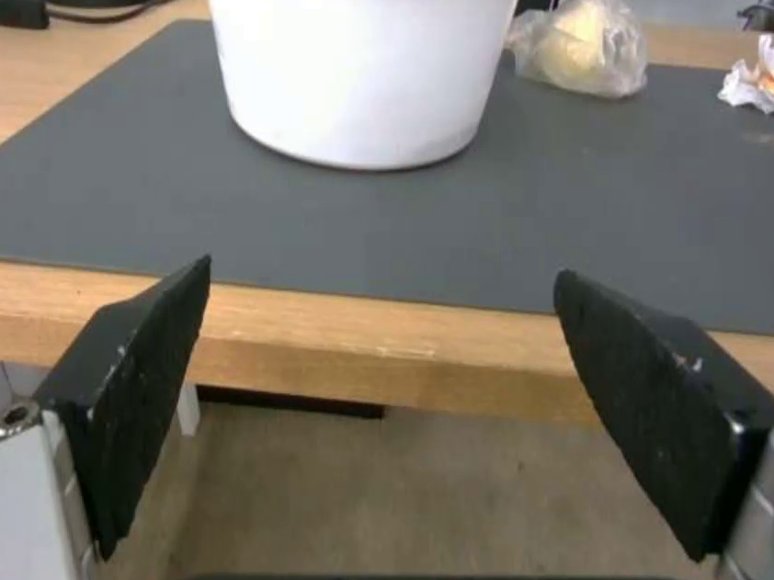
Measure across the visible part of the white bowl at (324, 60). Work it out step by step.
Physical span ≈ 17.2 cm
Opposite edges: (220, 60), (497, 60)
Apparent span = 497 - 220 = 277 px
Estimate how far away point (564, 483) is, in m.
1.083
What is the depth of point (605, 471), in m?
1.114
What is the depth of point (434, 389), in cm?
18.2
